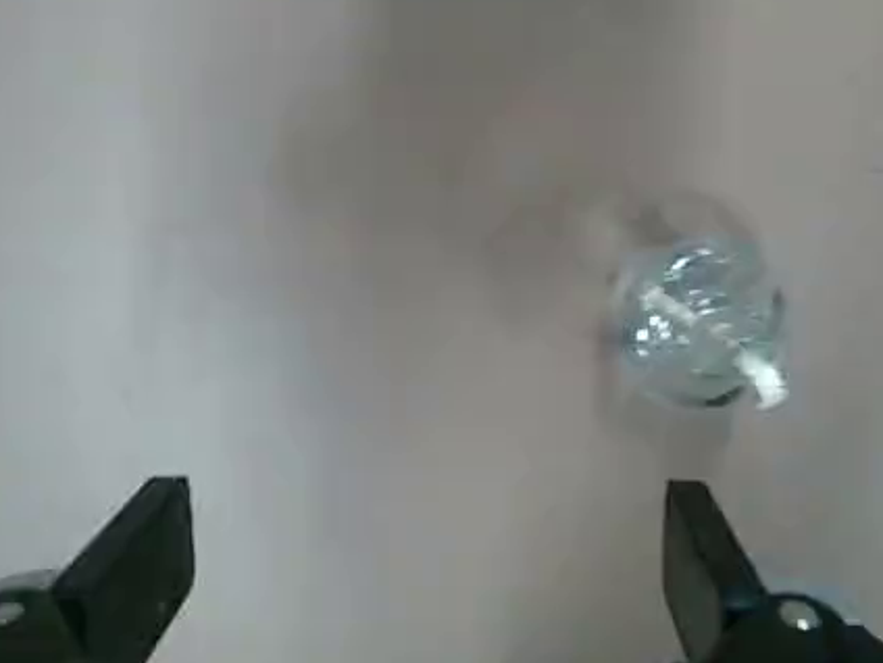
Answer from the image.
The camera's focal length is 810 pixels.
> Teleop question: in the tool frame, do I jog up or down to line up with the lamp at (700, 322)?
To aim directly at the lamp at (700, 322), the end effector must shift, in its own frame, down.
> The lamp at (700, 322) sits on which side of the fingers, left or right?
In the photo, the lamp at (700, 322) is found to the right of the gripper.
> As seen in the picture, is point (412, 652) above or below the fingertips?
In the picture, point (412, 652) is below the fingertips.
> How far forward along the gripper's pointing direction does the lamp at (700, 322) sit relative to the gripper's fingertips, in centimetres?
The remaining forward travel before the fingers are even with the lamp at (700, 322) is 22.3 centimetres.
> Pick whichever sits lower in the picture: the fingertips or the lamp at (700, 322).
In the picture, the fingertips appear lower than the lamp at (700, 322).
